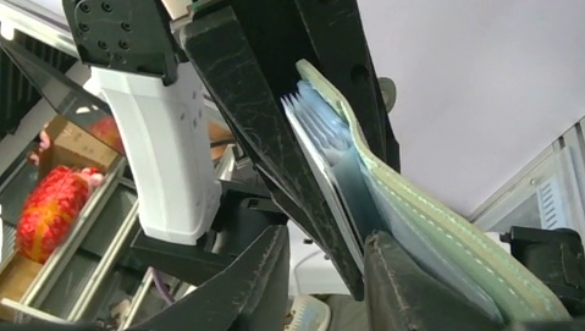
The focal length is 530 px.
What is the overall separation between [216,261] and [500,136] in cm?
46.3

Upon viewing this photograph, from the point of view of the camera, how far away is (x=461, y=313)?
8.1 centimetres

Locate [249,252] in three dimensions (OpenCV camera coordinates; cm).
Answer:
(-0.9, 2.0, 12.1)

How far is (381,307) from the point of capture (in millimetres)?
96

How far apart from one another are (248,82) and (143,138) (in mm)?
202

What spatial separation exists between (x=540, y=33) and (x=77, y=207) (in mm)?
3807

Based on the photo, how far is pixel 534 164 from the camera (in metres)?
0.723

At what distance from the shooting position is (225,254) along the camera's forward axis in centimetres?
45.8

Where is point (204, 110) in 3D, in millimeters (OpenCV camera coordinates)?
(-64, -41, 399)

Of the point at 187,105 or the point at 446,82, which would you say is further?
the point at 446,82

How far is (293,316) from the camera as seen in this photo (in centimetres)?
362.5

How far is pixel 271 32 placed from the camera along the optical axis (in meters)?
0.204

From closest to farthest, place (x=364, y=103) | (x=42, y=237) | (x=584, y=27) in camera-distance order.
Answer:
(x=364, y=103), (x=584, y=27), (x=42, y=237)

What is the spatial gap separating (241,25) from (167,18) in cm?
11.1

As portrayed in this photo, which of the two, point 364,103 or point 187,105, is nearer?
point 364,103

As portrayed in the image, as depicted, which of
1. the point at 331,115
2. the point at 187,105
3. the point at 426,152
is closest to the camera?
the point at 331,115

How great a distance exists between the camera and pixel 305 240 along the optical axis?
45.8cm

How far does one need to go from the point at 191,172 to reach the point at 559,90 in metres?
0.493

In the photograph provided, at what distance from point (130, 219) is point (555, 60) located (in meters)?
3.945

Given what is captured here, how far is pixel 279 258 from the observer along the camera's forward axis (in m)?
0.118

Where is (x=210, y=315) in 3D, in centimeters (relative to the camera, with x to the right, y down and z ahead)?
(-1.3, 2.3, 8.3)

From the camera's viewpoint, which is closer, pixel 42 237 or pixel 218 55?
pixel 218 55

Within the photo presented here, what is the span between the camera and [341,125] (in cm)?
17.3
